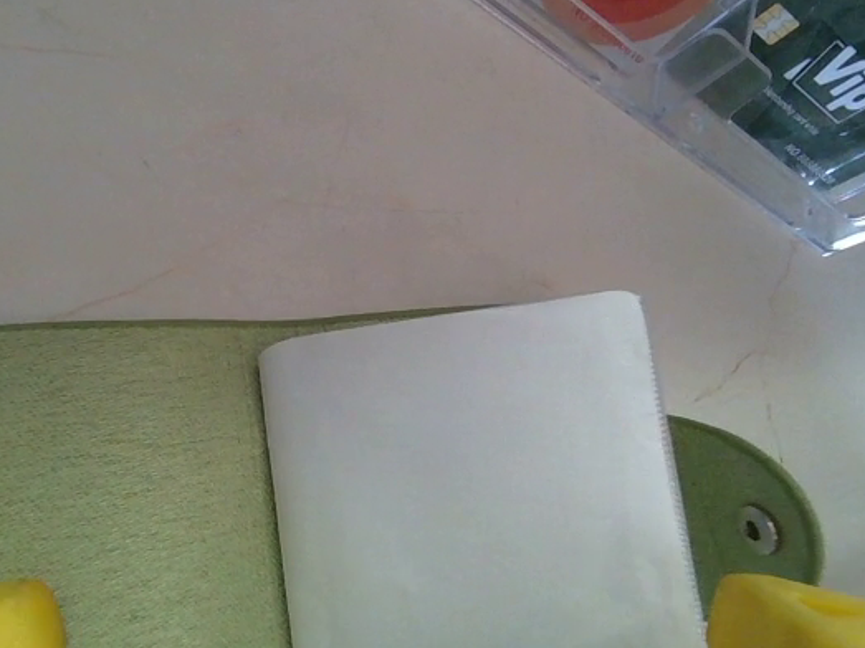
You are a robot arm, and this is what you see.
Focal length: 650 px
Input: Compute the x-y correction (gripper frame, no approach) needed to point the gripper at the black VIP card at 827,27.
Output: 12.2 cm to the right; 8.0 cm up.
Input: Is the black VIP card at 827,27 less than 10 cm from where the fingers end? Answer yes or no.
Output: No.
